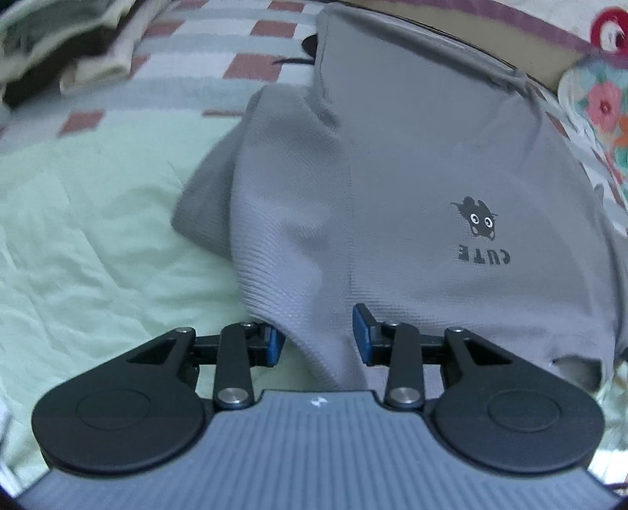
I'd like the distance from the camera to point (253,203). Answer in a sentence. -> The scene depth at point (253,203) is 7 inches.
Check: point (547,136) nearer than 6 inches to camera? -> no
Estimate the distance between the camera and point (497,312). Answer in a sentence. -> Measured from the camera, point (497,312) is 8 inches away.
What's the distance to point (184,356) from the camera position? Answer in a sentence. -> The camera sees point (184,356) at a depth of 3 inches.
